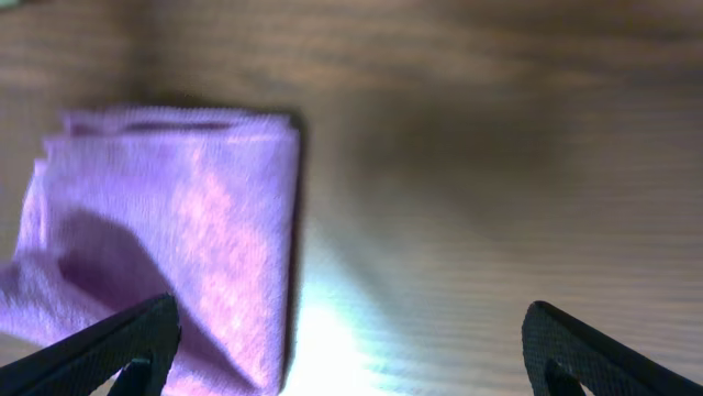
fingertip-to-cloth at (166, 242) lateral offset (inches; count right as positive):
-3.9
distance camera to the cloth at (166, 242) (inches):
7.5
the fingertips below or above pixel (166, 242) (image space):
below
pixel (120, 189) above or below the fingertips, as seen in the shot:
above
